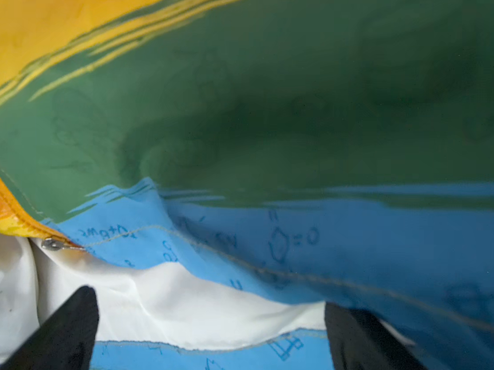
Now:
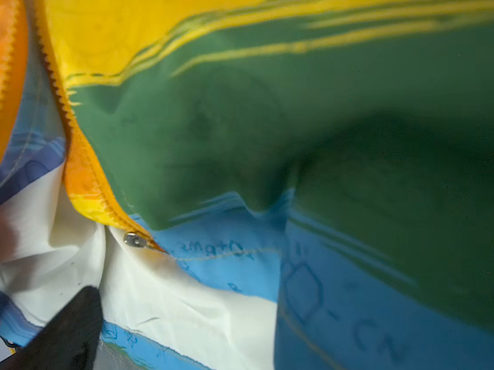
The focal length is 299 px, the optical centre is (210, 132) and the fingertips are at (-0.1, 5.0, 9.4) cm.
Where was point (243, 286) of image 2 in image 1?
[135, 261]
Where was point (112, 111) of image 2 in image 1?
[1, 131]
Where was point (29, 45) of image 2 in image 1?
out of view
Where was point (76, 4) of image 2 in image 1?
out of view
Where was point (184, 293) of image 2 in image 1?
[104, 279]
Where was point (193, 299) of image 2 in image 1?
[111, 282]
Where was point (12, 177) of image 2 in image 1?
out of view
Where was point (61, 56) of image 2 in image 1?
out of view
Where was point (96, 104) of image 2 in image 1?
out of view
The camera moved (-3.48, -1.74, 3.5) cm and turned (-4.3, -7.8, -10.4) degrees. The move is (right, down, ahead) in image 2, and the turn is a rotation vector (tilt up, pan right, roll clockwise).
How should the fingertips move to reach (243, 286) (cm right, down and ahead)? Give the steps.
Match in image 1: (135, 261)
Lens distortion: small
Without the rotation = (135, 261) rotated by (4.3, 7.8, 10.4) degrees = (160, 221)
Parallax in x = 160 - 243 = -83 px
Pixels from centre = 160 - 210 = -50 px
Depth = (focal length * move right - pixels from centre * move ahead) / parallax = (299 * (-3.48) - (-50) * 3.5) / (-83) = (-1040.52 - (-175)) / (-83) = -865.52 / (-83) = 10.4 cm
Right of the camera ~ 1.1 cm
Down from the camera ~ 5.0 cm
Offset = (right, down, depth) - fingertips = (1.1, 5.0, 10.4) - (-0.1, 5.0, 9.4) = (1.2, 0.0, 1.0) cm
Would closing now pinch that exact spot? maybe
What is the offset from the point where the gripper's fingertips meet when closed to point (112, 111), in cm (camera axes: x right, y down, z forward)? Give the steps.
Match in image 1: (1, 131)
Lens distortion: small
Without the rotation = (1, 131) rotated by (4.3, 7.8, 10.4) degrees = (60, 78)
Parallax in x = 60 - 112 = -52 px
Pixels from centre = 60 - 210 = -150 px
Depth = (focal length * move right - pixels from centre * move ahead) / parallax = (299 * (-3.48) - (-150) * 3.5) / (-52) = (-1040.52 - (-525)) / (-52) = -515.52 / (-52) = 9.9 cm
Right of the camera = (x - centre x) * depth / focal length = (112 - 210) * 9.9 / 299 = -3.2 cm
Down from the camera = (y - centre y) * depth / focal length = (111 - 132) * 9.9 / 299 = -0.7 cm
Offset = (right, down, depth) - fingertips = (-3.2, -0.7, 9.9) - (-0.1, 5.0, 9.4) = (-3.1, -5.7, 0.5) cm
Would closing now pinch that exact spot? no
